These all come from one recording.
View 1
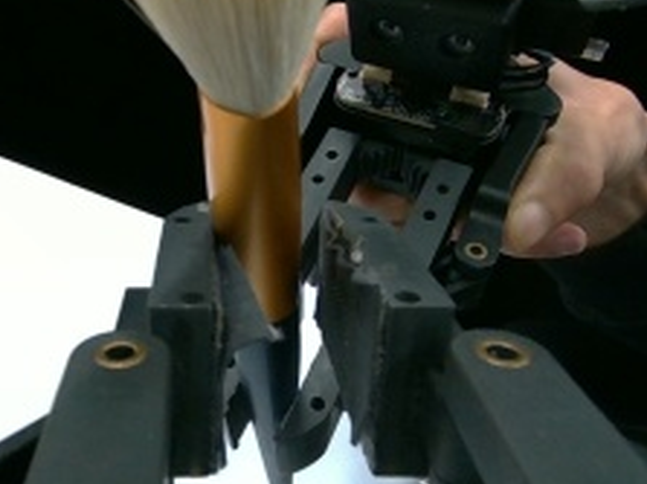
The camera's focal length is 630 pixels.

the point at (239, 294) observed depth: 8.6 centimeters
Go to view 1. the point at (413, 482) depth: 40.0 centimeters
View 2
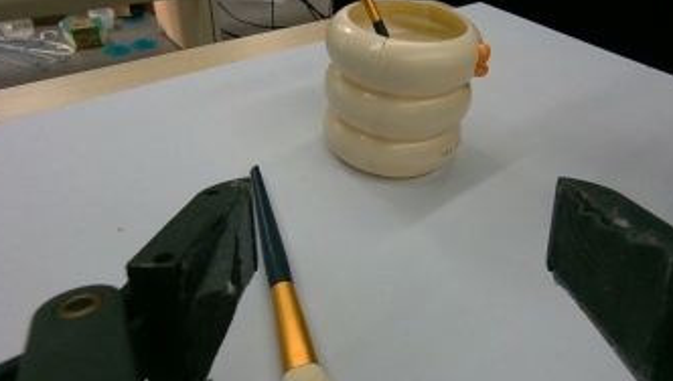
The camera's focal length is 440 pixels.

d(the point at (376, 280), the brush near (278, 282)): 5.3 centimeters
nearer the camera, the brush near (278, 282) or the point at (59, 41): The brush near (278, 282)
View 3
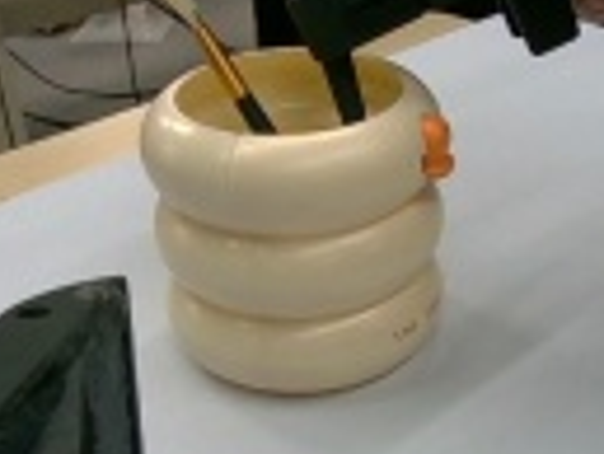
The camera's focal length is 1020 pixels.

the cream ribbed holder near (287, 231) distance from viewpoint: 32.4 centimeters
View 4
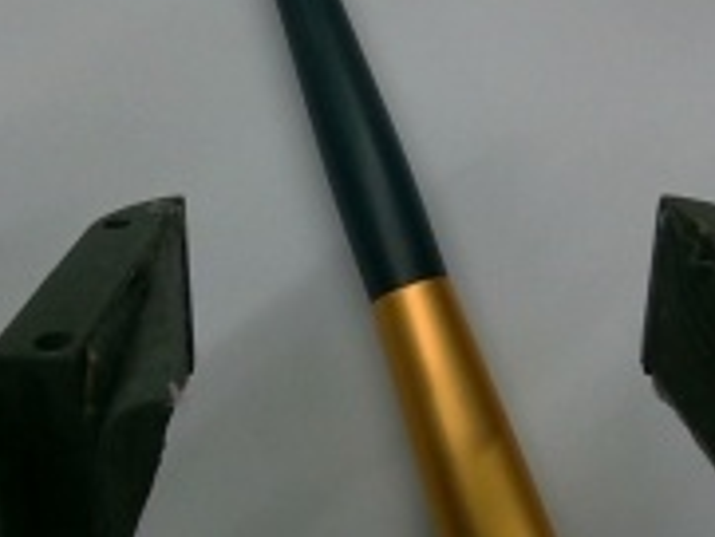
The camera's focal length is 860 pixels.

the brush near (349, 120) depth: 13.5 centimeters
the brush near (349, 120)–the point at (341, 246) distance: 2.0 centimeters
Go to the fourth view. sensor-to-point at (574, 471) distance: 13.1 centimeters
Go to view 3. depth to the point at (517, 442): 33.3 centimeters
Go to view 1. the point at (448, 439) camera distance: 7.7 centimeters
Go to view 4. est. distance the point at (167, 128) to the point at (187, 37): 1.7 centimeters
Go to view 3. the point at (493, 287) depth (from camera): 41.5 centimeters
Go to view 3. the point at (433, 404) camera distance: 35.5 centimeters
